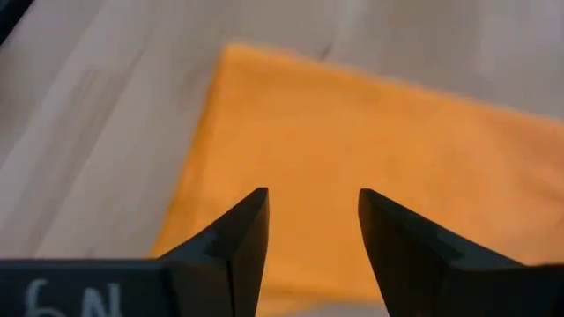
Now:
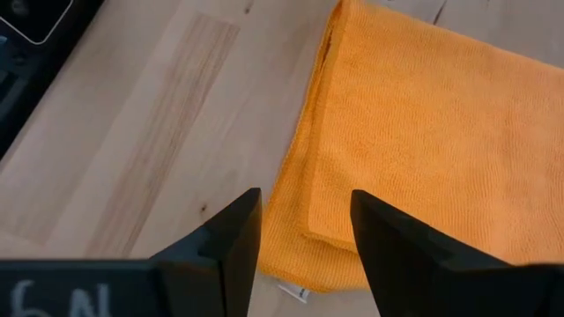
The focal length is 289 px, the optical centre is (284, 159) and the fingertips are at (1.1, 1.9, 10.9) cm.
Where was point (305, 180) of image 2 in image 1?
[190, 219]
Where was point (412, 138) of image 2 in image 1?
[297, 170]
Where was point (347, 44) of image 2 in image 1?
[232, 87]
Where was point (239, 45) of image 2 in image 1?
[127, 95]
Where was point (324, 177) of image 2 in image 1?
[208, 214]
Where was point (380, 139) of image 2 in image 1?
[265, 173]
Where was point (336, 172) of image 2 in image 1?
[220, 208]
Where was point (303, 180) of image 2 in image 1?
[189, 218]
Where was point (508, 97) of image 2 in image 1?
[389, 125]
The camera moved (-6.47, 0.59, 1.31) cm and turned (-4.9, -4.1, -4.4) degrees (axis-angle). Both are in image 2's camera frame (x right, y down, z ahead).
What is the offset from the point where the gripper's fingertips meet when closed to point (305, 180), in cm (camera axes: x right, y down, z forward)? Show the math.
In image 1: (190, 219)
Lens distortion: small
With the camera's turn undone = (190, 219) rotated by (4.9, 4.1, 4.4) degrees = (210, 186)
Parallax in x = 210 - 305 = -95 px
Pixels from centre = 210 - 284 = -74 px
Depth = (focal length × move right - pixels from centre × move ahead) / parallax = (289 × (-6.47) - (-74) × 1.31) / (-95) = (-1869.83 - (-96.94)) / (-95) = -1772.89 / (-95) = 18.7 cm
Right of the camera = (x - centre x) × depth / focal length = (305 - 284) × 18.7 / 289 = 1.4 cm
Down from the camera = (y - centre y) × depth / focal length = (180 - 159) × 18.7 / 289 = 1.4 cm
Offset = (right, down, depth) - fingertips = (1.4, 1.4, 18.7) - (1.1, 1.9, 10.9) = (0.3, -0.5, 7.8) cm
Between the fingers? no
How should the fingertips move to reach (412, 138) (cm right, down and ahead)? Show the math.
In image 1: (297, 170)
Lens distortion: small
With the camera's turn undone = (297, 170) rotated by (4.9, 4.1, 4.4) degrees = (318, 147)
Parallax in x = 318 - 412 = -94 px
Pixels from centre = 318 - 284 = 34 px
Depth = (focal length × move right - pixels from centre × move ahead) / parallax = (289 × (-6.47) - 34 × 1.31) / (-94) = (-1869.83 - 44.54) / (-94) = -1914.37 / (-94) = 20.4 cm
Right of the camera = (x - centre x) × depth / focal length = (412 - 284) × 20.4 / 289 = 9.0 cm
Down from the camera = (y - centre y) × depth / focal length = (138 - 159) × 20.4 / 289 = -1.5 cm
Offset = (right, down, depth) - fingertips = (9.0, -1.5, 20.4) - (1.1, 1.9, 10.9) = (7.9, -3.4, 9.5) cm
Between the fingers? no
